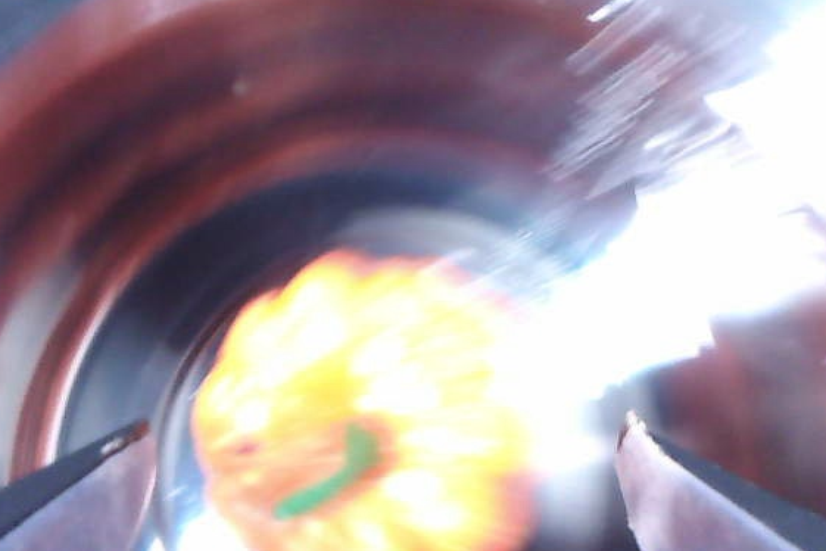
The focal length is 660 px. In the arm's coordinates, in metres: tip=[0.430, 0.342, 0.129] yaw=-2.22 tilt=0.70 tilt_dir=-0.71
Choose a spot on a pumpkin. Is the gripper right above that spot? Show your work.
Pumpkin: pixel (364, 504)
Where the gripper would land: (387, 438)
Gap right in the image ≈ -0.005 m
Gap up in the image ≈ -0.012 m
Image right, in the arm's axes = (cos(yaw), sin(yaw)) = (cos(-2.22), sin(-2.22)) = (-0.605, -0.797)
Image up, in the arm's axes = (-sin(yaw), cos(yaw)) = (0.797, -0.605)
Move = gap right × image right + gap up × image up = -0.005 × (-0.605, -0.797) + (-0.012) × (0.797, -0.605) = (-0.007, 0.011) m
Goal = tip + move = (0.430, 0.342) + (-0.007, 0.011) = (0.423, 0.353) m
Distance to move = √((-0.007)² + 0.011²) = 0.013 m
Lined up (within 0.02 m)? 0.013 < 0.02, so yes
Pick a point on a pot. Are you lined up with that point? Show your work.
Pot: pixel (39, 254)
Where the gripper would land: (387, 438)
Gap right in the image ≈ -0.091 m
Gap up in the image ≈ 0.052 m
Image right, in the arm's axes = (cos(yaw), sin(yaw)) = (cos(-2.22), sin(-2.22)) = (-0.605, -0.797)
Image up, in the arm's axes = (-sin(yaw), cos(yaw)) = (0.797, -0.605)
Move = gap right × image right + gap up × image up = -0.091 × (-0.605, -0.797) + 0.052 × (0.797, -0.605) = (0.096, 0.041) m
Goal = tip + move = (0.430, 0.342) + (0.096, 0.041) = (0.526, 0.383) m
Distance to move = √(0.096² + 0.041²) = 0.104 m
Lined up (within 0.02 m)? 0.104 ≥ 0.02, so no
